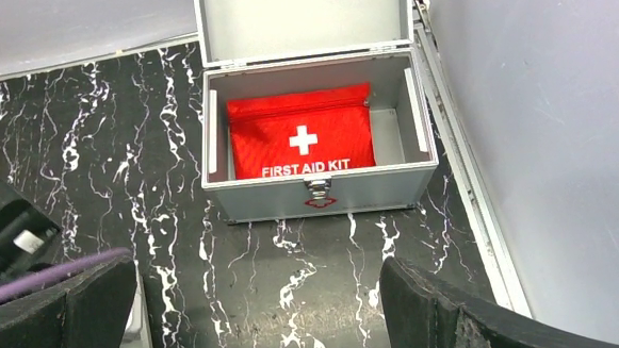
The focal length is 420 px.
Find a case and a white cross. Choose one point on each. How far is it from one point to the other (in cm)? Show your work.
Case: pixel (290, 23), depth: about 52.5 cm
White cross: pixel (302, 141), depth: about 53.9 cm
Gap in the image plane: about 14.6 cm
Depth gap = 53.9 - 52.5 = 1.4 cm
Straight-line distance = sqrt(gap in the image plane^2 + depth gap^2) = sqrt(14.6^2 + 1.4^2) = 14.7 cm
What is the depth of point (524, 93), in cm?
44.5
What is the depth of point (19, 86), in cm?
69.1
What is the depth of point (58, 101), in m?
0.67
